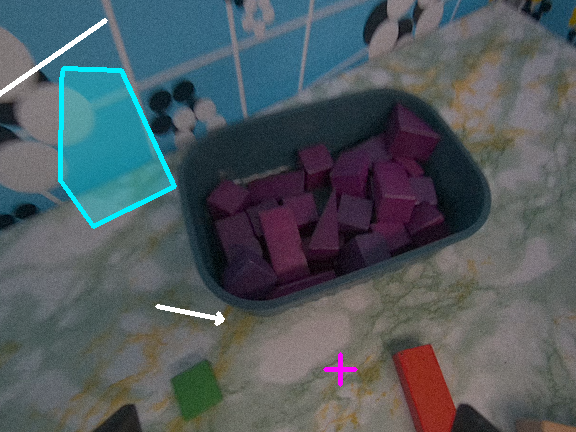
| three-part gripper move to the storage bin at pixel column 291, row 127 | 0.3 cm right, then 4.1 cm up, then 25.8 cm forward |
